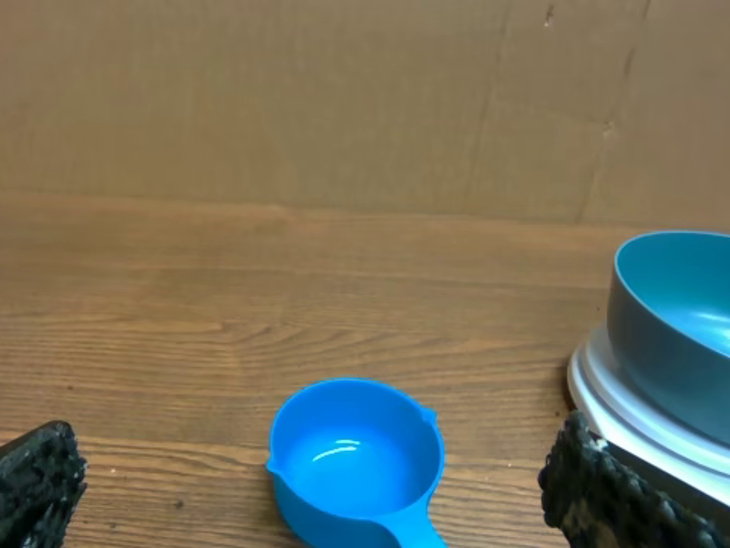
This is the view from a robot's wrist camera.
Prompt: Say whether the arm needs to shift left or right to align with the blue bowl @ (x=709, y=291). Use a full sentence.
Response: Compared with the jaws, the blue bowl @ (x=709, y=291) is off to the right.

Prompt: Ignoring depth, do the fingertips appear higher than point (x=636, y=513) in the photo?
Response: Yes.

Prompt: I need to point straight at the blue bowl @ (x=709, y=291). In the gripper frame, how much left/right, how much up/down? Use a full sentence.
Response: The alignment correction needed for the blue bowl @ (x=709, y=291) in the gripper's frame is 27.7 centimetres to the right and 9.3 centimetres down.

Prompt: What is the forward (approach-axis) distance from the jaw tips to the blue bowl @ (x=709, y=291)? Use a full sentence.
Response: The forward offset of the blue bowl @ (x=709, y=291) from the gripper's fingertips along the gripper's pointing direction is 24.1 centimetres.

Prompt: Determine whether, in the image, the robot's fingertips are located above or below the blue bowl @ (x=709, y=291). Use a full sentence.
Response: In the image, the robot's fingertips are below the blue bowl @ (x=709, y=291).

